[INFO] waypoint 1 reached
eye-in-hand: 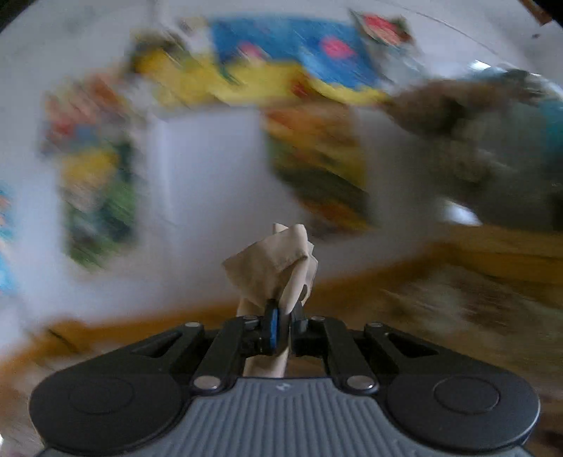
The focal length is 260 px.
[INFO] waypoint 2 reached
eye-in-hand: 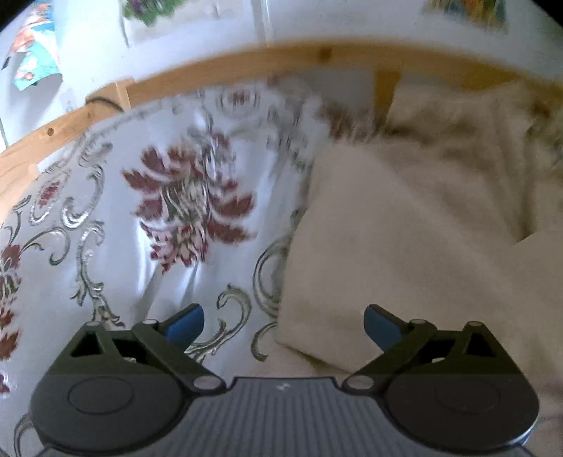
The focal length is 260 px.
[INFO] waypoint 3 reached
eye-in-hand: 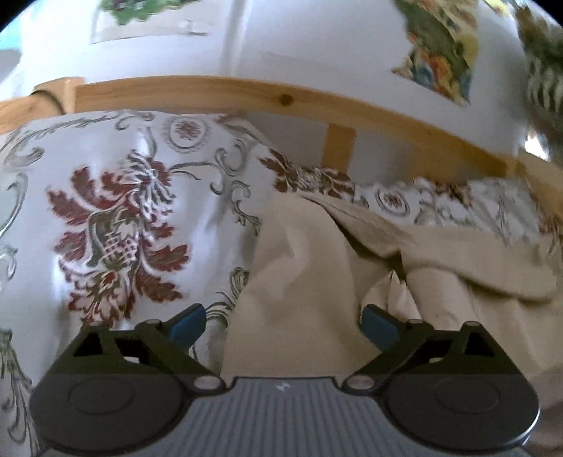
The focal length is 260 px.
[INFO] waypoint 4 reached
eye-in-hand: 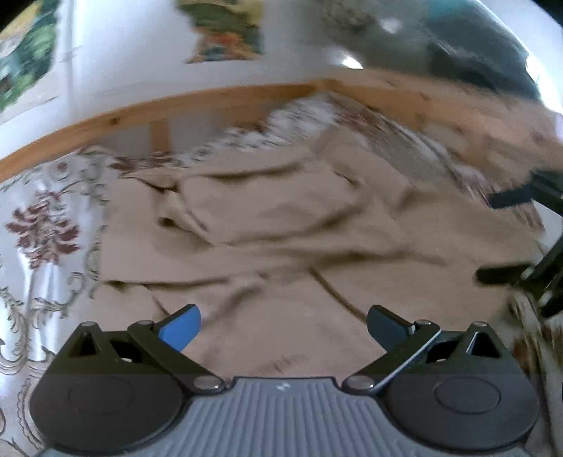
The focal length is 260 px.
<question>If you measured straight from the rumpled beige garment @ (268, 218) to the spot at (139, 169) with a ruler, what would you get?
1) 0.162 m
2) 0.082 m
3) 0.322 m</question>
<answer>3) 0.322 m</answer>
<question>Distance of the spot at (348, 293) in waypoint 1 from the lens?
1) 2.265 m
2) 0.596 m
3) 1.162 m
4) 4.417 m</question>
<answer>2) 0.596 m</answer>
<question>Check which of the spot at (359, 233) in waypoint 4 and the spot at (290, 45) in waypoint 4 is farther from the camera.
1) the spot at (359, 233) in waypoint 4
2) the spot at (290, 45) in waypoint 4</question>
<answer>2) the spot at (290, 45) in waypoint 4</answer>
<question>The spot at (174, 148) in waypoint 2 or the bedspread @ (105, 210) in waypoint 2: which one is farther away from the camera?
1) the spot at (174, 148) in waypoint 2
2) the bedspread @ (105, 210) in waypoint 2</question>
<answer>1) the spot at (174, 148) in waypoint 2</answer>
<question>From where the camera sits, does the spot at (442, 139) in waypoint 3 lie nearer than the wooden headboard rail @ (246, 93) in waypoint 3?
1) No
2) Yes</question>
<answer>1) No</answer>
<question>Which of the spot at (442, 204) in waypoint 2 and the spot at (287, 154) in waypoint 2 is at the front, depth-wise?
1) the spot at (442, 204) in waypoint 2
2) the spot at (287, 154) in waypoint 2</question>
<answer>1) the spot at (442, 204) in waypoint 2</answer>
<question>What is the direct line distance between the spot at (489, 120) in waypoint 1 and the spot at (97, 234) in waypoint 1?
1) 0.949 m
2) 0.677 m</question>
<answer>1) 0.949 m</answer>
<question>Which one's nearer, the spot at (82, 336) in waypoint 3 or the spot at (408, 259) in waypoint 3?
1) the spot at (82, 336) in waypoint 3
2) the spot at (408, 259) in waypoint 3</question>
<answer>1) the spot at (82, 336) in waypoint 3</answer>
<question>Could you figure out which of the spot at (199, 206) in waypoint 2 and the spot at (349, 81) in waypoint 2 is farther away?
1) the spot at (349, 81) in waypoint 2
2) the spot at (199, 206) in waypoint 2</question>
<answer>1) the spot at (349, 81) in waypoint 2</answer>
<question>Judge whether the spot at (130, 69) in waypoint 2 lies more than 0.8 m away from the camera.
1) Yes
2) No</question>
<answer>2) No</answer>
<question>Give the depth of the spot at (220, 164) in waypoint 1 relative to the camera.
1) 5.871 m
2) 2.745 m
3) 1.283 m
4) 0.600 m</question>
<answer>4) 0.600 m</answer>
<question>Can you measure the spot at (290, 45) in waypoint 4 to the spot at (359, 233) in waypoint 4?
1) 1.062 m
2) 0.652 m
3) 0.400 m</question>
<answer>2) 0.652 m</answer>
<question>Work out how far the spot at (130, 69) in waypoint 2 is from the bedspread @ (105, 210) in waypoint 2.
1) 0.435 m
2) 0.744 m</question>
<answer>1) 0.435 m</answer>
